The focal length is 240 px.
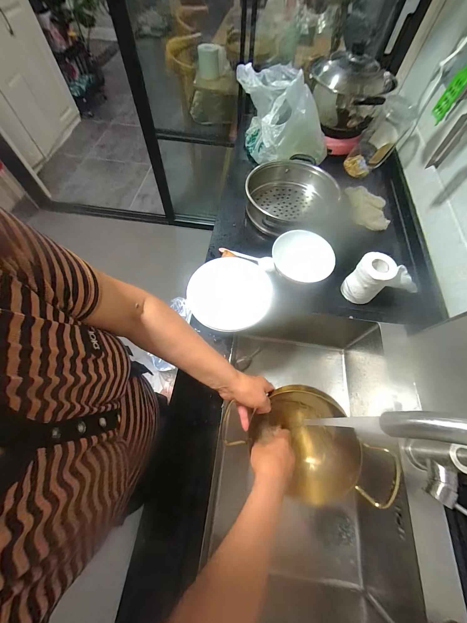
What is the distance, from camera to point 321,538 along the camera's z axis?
1.648 feet

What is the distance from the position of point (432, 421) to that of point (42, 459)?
0.319m

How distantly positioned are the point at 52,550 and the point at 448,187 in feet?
3.000

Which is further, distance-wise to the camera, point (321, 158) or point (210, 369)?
point (321, 158)

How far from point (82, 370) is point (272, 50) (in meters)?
1.866

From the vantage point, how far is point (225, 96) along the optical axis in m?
1.328

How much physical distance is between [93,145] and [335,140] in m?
2.243

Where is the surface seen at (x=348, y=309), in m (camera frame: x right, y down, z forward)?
(0.289, -0.005, 0.591)

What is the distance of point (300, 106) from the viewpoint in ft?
2.375

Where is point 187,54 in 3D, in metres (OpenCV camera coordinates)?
(-0.285, -1.584, 1.451)

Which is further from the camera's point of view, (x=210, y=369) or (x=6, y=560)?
(x=210, y=369)

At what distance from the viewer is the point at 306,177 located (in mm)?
763

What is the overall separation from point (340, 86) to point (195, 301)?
2.554 ft

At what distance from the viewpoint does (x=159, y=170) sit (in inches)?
56.89

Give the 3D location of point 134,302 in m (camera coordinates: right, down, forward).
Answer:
(-0.140, -0.012, 0.333)

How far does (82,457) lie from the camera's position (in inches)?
8.69

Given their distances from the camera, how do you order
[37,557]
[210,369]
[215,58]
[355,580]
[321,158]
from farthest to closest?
1. [215,58]
2. [321,158]
3. [355,580]
4. [210,369]
5. [37,557]

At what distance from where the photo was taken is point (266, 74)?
0.813 m

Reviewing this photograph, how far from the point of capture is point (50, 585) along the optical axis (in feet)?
0.567

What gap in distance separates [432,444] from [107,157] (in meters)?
2.744

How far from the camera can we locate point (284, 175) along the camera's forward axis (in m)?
0.769

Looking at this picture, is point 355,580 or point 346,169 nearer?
point 355,580

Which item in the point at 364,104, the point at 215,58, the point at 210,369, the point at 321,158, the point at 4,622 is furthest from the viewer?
the point at 215,58
